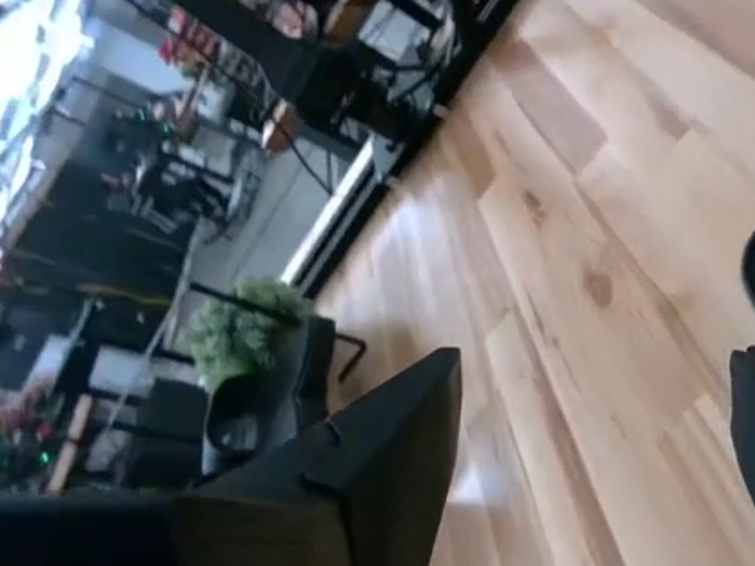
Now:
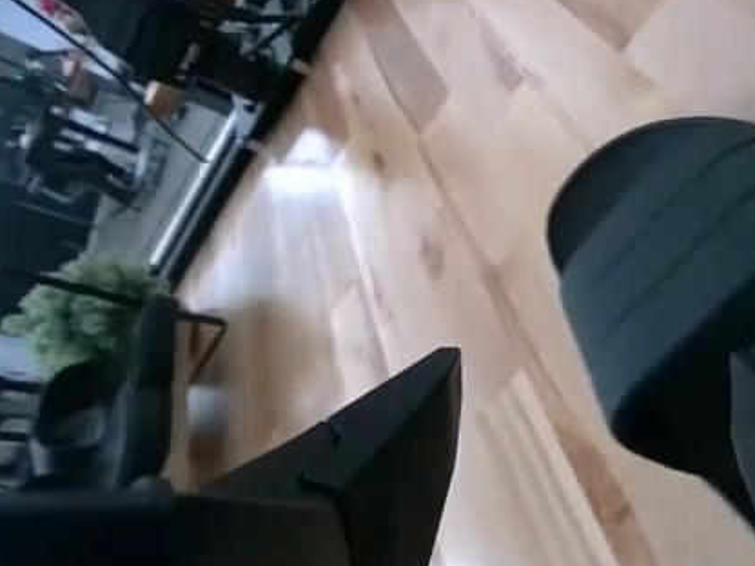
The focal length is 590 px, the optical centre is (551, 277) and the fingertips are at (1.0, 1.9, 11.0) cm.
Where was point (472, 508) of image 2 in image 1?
[658, 521]
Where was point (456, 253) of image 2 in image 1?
[625, 285]
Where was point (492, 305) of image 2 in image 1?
[669, 334]
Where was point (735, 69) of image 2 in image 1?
out of view
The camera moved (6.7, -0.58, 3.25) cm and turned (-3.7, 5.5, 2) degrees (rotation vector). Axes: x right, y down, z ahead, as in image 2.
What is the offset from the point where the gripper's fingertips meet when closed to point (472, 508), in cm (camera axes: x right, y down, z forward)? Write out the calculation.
In image 1: (658, 521)
Lens distortion: small
Corrected for the turn = (658, 521) rotated by (3.7, -5.5, -2) degrees = (606, 472)
Parallax in x = 606 - 472 = 134 px
Pixels from centre = 606 - 551 = 55 px
Depth = (focal length * move right - pixels from centre * move ahead) / parallax = (590 * 6.7 - 55 * 3.25) / 134 = (3953 - 178.75) / 134 = 3774.25 / 134 = 28.2 cm
Right of the camera = (x - centre x) * depth / focal length = (472 - 551) * 28.2 / 590 = -3.8 cm
Down from the camera = (y - centre y) * depth / focal length = (508 - 277) * 28.2 / 590 = 11.0 cm
From the fingertips = (right, down, depth) - fingertips = (-3.8, 11.0, 28.2) - (1.0, 1.9, 11.0) = (-4.8, 9.1, 17.2) cm
If I closed now, would that point be between the fingertips? no
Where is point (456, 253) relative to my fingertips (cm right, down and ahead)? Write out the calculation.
In image 1: (625, 285)
Lens distortion: small
Corrected for the turn = (625, 285) rotated by (3.7, -5.5, -2) degrees = (568, 245)
Parallax in x = 568 - 456 = 112 px
Pixels from centre = 568 - 551 = 17 px
Depth = (focal length * move right - pixels from centre * move ahead) / parallax = (590 * 6.7 - 17 * 3.25) / 112 = (3953 - 55.25) / 112 = 3897.75 / 112 = 34.8 cm
Right of the camera = (x - centre x) * depth / focal length = (456 - 551) * 34.8 / 590 = -5.6 cm
Down from the camera = (y - centre y) * depth / focal length = (253 - 277) * 34.8 / 590 = -1.4 cm
From the fingertips = (right, down, depth) - fingertips = (-5.6, -1.4, 34.8) - (1.0, 1.9, 11.0) = (-6.6, -3.3, 23.8) cm
If I closed now, would that point be between the fingertips? no
